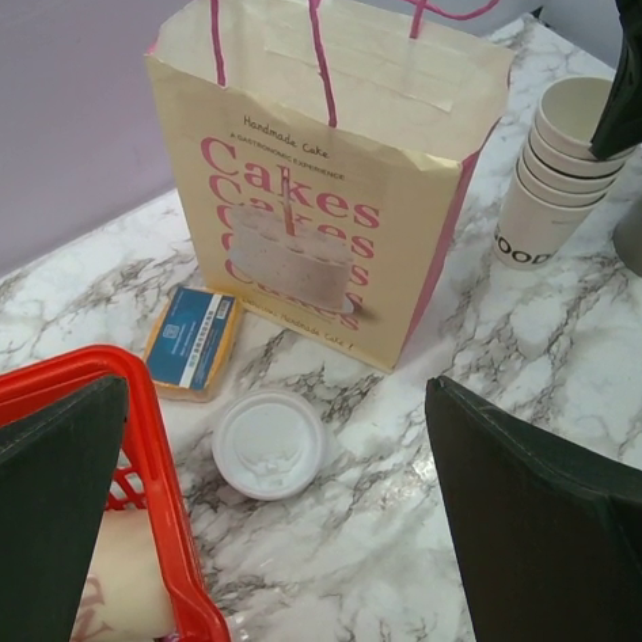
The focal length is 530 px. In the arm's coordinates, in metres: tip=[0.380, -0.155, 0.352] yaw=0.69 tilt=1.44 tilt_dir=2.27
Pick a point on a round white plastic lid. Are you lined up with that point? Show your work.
Round white plastic lid: pixel (270, 437)
Where the gripper would land if it went straight down: (302, 564)
Gap right in the picture: about -0.025 m
Gap up in the picture: about 0.093 m
Picture right, in the arm's axes = (cos(yaw), sin(yaw)) = (cos(0.69), sin(0.69)) = (0.771, 0.637)
Picture up, in the arm's axes = (-sin(yaw), cos(yaw)) = (-0.637, 0.771)
Move = gap right * picture right + gap up * picture up = -0.025 * (0.771, 0.637) + 0.093 * (-0.637, 0.771) = (-0.079, 0.056) m
Goal = tip + move = (0.380, -0.155) + (-0.079, 0.056) = (0.301, -0.099) m
Length of the move = sqrt((-0.079)^2 + 0.056^2) = 0.097 m
Lined up (within 0.02 m)? 0.097 >= 0.02, so no
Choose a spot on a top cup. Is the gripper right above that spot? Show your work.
Top cup: pixel (572, 105)
Where the gripper would land if it went straight down: (302, 564)
Gap right in the picture: about 0.240 m
Gap up in the picture: about 0.341 m
Picture right, in the arm's axes = (cos(yaw), sin(yaw)) = (cos(0.69), sin(0.69)) = (0.771, 0.637)
Picture up, in the arm's axes = (-sin(yaw), cos(yaw)) = (-0.637, 0.771)
Move = gap right * picture right + gap up * picture up = 0.240 * (0.771, 0.637) + 0.341 * (-0.637, 0.771) = (-0.032, 0.416) m
Goal = tip + move = (0.380, -0.155) + (-0.032, 0.416) = (0.348, 0.261) m
Length of the move = sqrt((-0.032)^2 + 0.416^2) = 0.417 m
Lined up (within 0.02 m)? 0.417 >= 0.02, so no
